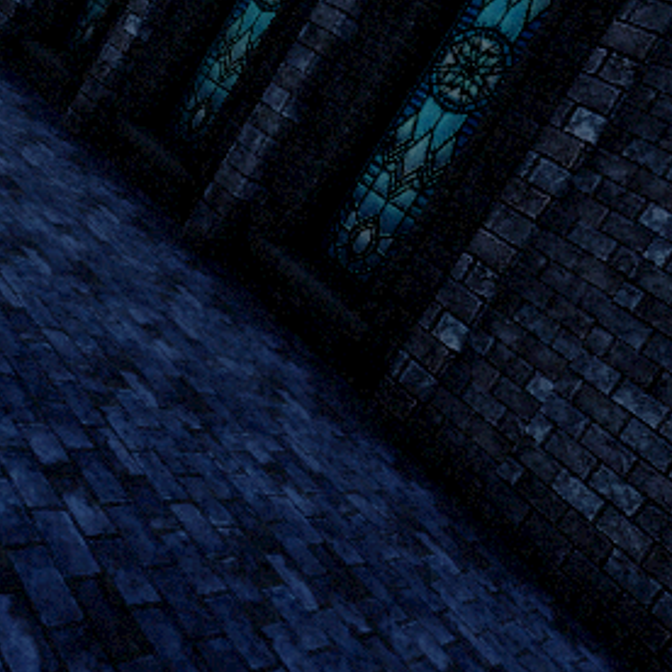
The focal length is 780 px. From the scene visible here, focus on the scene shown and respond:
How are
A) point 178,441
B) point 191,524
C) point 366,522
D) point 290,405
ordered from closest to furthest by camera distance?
point 191,524 → point 178,441 → point 366,522 → point 290,405

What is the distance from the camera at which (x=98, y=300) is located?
18.2 feet

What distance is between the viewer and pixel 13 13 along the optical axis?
1111cm

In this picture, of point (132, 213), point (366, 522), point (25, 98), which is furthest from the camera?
point (25, 98)

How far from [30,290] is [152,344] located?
0.87 meters

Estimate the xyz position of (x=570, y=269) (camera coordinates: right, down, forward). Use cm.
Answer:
(178, -54, 589)

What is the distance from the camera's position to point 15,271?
16.9 ft

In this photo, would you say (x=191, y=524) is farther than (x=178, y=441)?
No

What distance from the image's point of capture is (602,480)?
18.4 feet

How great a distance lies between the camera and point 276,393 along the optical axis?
595 centimetres

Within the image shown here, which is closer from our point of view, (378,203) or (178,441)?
(178,441)

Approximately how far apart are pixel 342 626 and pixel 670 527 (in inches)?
103

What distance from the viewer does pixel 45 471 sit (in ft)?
11.7

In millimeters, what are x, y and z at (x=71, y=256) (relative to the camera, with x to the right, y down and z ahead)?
(-2027, -642, 5973)

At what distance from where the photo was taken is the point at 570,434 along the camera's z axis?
577 cm

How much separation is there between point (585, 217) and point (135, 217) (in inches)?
177

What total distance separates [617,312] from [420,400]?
1698 mm

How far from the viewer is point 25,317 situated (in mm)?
4683

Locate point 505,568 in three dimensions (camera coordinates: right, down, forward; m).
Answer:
(1.15, 1.52, 5.56)

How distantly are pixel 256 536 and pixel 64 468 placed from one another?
1021 mm

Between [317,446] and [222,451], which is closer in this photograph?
[222,451]

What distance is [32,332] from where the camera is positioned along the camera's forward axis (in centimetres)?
458

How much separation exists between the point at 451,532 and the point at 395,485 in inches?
19.0
